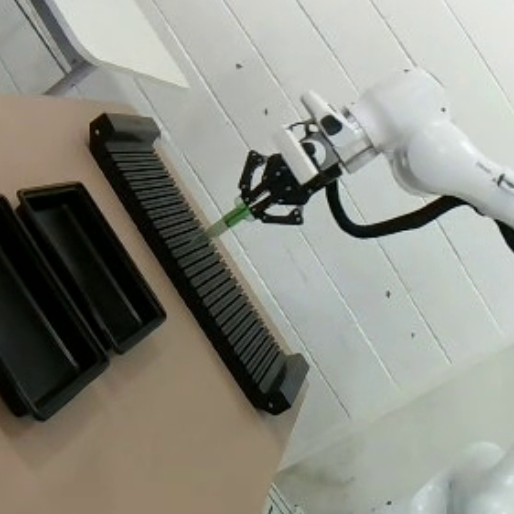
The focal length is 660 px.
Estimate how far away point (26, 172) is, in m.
0.654
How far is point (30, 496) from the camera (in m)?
0.446
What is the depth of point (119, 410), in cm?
60.8
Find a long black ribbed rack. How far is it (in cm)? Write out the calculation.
Position in the image: (269, 374)
Edges: (107, 114), (291, 404)
Span in pixels = sqrt((291 - 107)^2 + (404 - 114)^2) = 343 px
Physical span ≈ 47.3 cm
Distance = focal length * physical span / span in pixels = 660 * 47.3 / 343 = 91.0 cm
